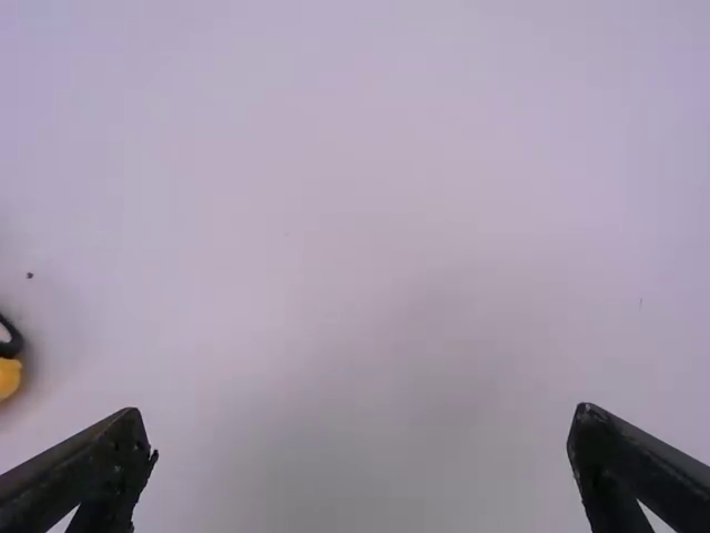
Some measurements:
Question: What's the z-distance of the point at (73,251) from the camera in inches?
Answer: 7.2 in

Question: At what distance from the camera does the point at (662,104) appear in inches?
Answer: 8.6 in

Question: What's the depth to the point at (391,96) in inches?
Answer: 8.2 in

